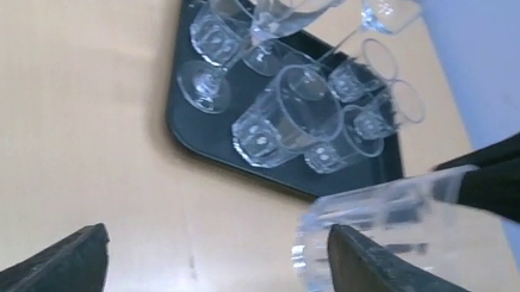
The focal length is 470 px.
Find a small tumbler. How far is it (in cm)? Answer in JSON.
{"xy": [284, 135], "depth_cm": 44.6}
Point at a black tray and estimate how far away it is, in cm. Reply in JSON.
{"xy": [204, 135], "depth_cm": 47.7}
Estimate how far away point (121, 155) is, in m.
0.415
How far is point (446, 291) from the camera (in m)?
0.090
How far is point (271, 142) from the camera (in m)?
0.463
